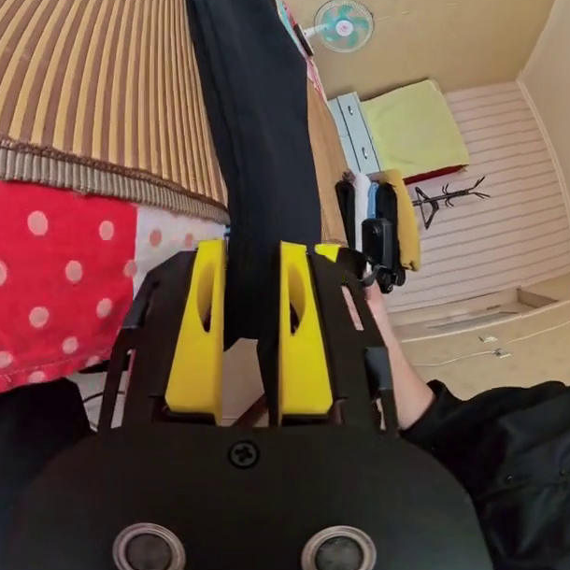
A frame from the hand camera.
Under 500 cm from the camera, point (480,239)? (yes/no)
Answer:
Yes.
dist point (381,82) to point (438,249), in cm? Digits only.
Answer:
182
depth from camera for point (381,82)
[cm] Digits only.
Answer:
208
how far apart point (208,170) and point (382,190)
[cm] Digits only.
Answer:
89
